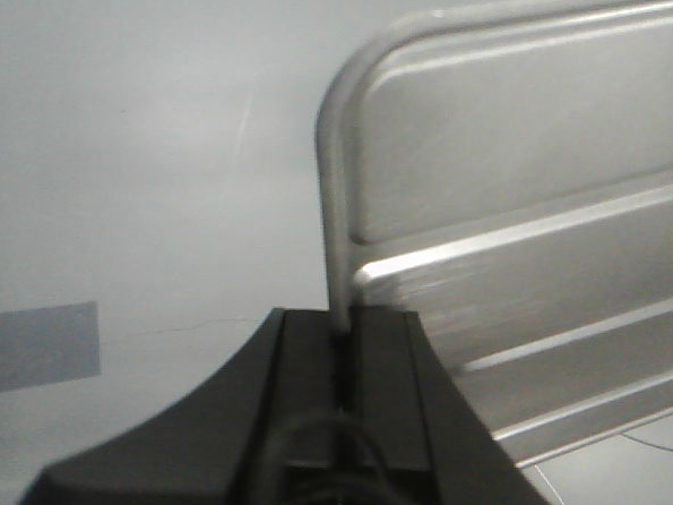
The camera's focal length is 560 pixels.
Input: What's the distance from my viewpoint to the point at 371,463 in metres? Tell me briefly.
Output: I'd say 0.073 meters.
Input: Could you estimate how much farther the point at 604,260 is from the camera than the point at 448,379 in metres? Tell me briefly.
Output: Depth difference is 0.045 meters.
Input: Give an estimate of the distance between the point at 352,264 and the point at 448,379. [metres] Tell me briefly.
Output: Best guess: 0.033 meters.
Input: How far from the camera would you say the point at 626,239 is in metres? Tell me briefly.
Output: Around 0.134 meters.
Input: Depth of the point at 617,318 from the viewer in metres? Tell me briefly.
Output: Maybe 0.152 meters.
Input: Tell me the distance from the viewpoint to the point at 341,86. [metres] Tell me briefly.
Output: Depth: 0.106 meters.
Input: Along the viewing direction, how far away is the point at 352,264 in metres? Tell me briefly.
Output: Maybe 0.114 meters.
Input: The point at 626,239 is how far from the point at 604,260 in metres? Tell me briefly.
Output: The distance is about 0.007 meters.
